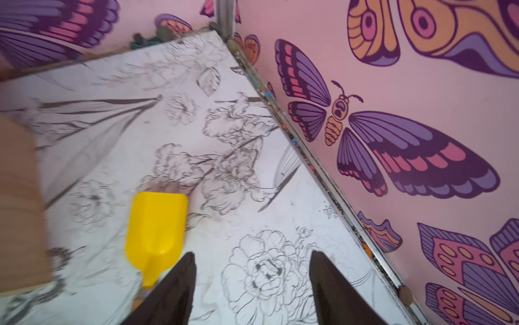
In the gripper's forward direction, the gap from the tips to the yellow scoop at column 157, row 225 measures 11.0 cm.
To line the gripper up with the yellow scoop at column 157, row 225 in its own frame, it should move 12.6 cm left and 8.7 cm down.
